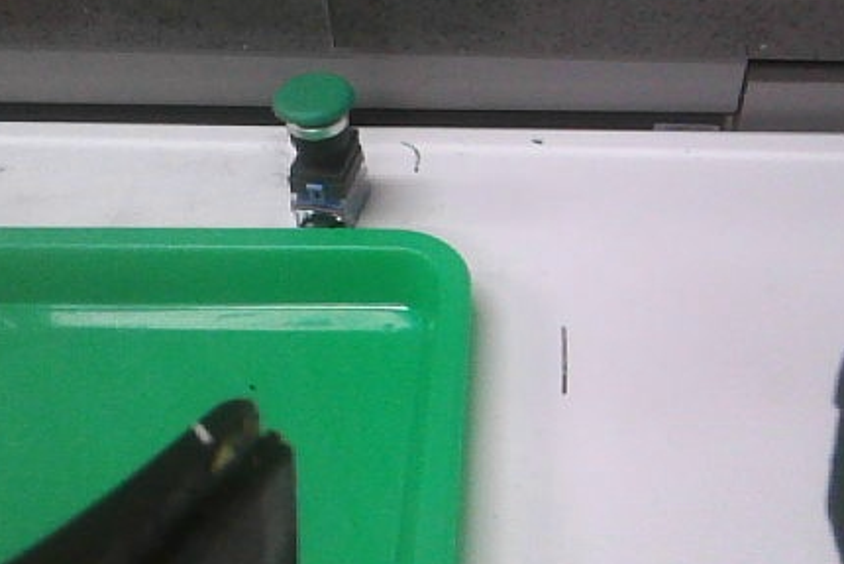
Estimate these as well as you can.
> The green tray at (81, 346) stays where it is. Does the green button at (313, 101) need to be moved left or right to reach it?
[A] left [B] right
A
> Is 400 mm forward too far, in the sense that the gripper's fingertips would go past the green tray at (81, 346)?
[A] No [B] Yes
B
